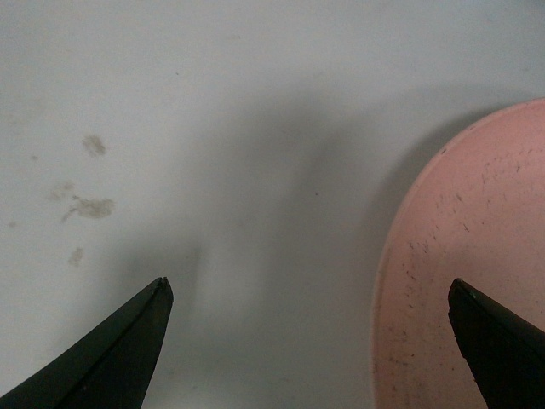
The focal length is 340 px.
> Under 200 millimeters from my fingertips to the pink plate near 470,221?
yes
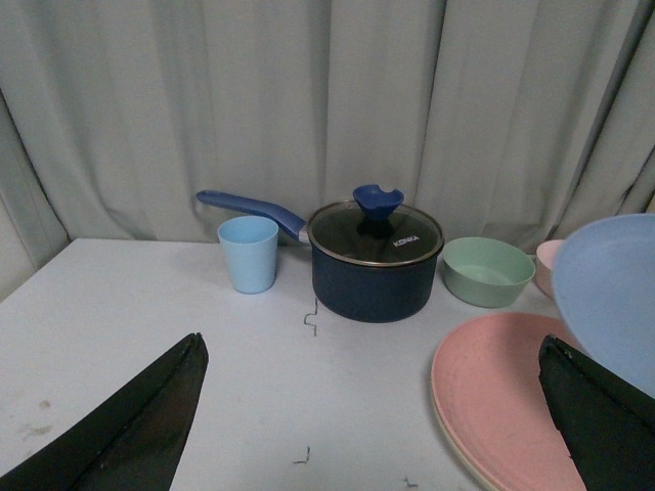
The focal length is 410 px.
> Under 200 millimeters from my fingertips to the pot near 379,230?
no
